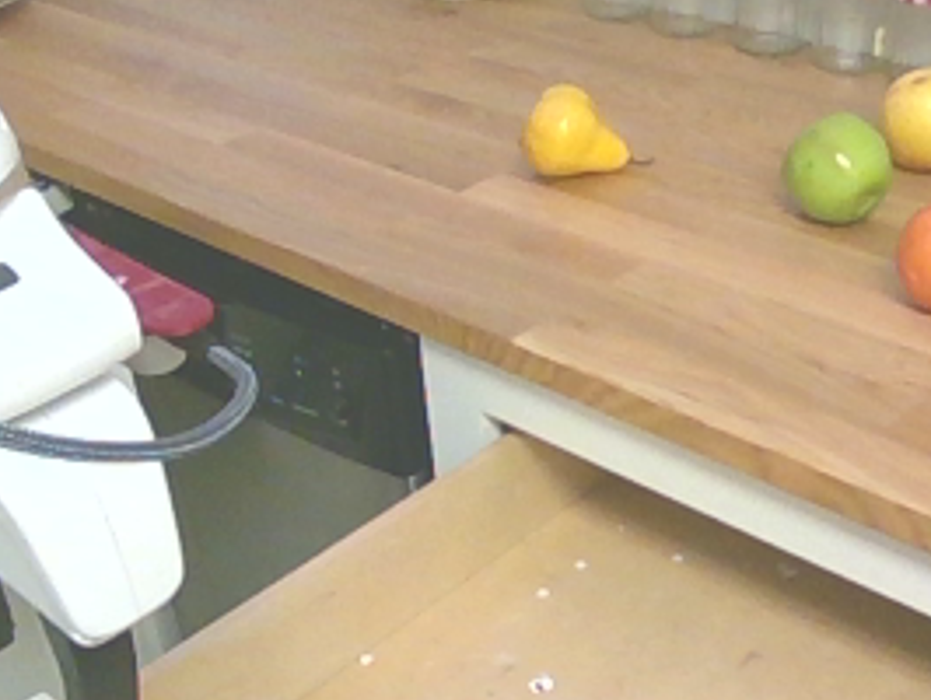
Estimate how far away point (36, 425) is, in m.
0.385
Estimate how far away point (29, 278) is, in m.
0.395
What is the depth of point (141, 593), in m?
0.414
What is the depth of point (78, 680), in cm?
46.3
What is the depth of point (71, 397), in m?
0.395
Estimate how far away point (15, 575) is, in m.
0.426
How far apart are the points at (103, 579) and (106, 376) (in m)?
0.061
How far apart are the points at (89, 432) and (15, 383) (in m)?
0.027
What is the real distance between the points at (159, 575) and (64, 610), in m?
0.029
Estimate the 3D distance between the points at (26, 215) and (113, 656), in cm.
15.7
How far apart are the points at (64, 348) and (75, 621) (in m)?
0.084
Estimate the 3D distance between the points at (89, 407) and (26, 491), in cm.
3.0
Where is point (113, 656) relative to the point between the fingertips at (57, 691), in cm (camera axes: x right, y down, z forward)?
4.4, -2.5, -5.7
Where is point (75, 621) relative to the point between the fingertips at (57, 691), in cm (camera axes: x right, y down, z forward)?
5.7, -4.8, -12.5
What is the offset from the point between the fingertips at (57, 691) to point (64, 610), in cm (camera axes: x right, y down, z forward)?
5.5, -5.1, -12.7
